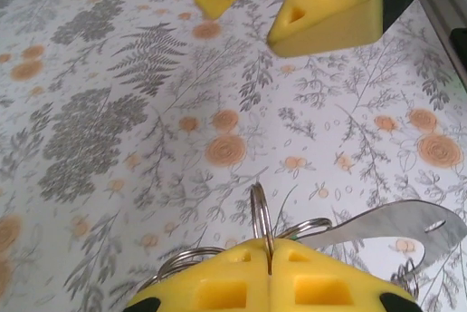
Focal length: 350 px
How far to the left or right of where the gripper is pointing is the silver blade at 437,228, in m? Answer: 0.136 m to the right.
Depth reading at the silver blade at 437,228, in m? Answer: 0.276 m.
